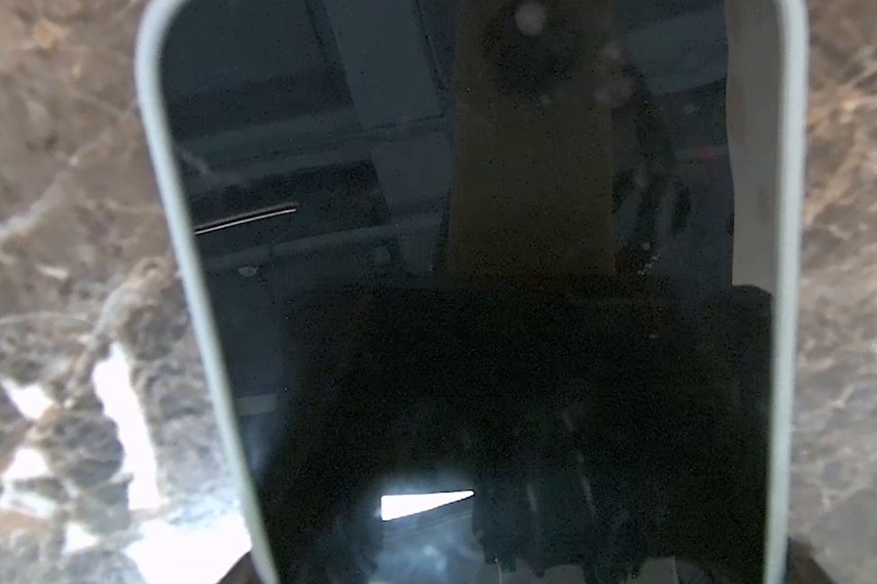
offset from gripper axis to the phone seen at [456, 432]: 0.8 cm left / 3.1 cm up
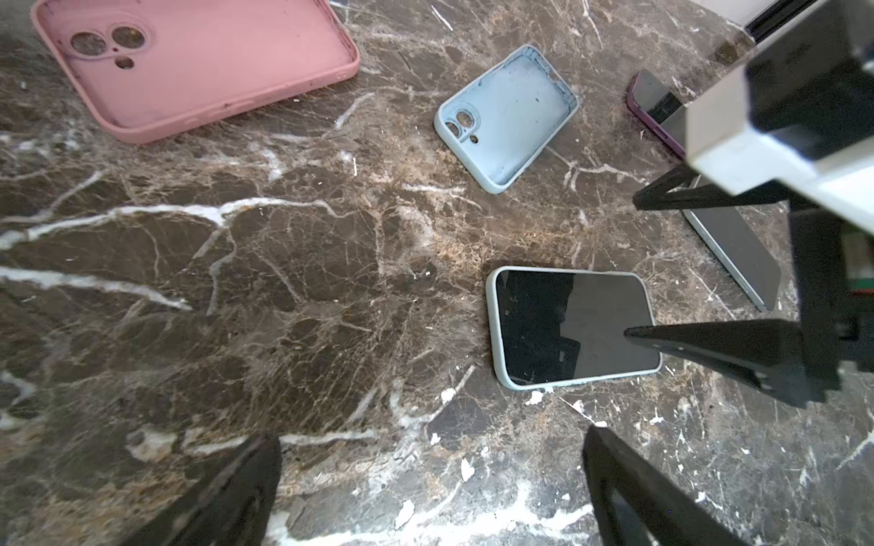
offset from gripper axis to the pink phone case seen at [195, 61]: 13.3 cm left / 11.1 cm up
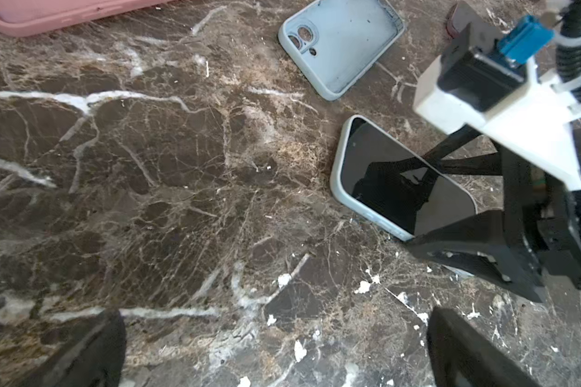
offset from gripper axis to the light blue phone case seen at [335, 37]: 5.7 cm right / 4.8 cm up
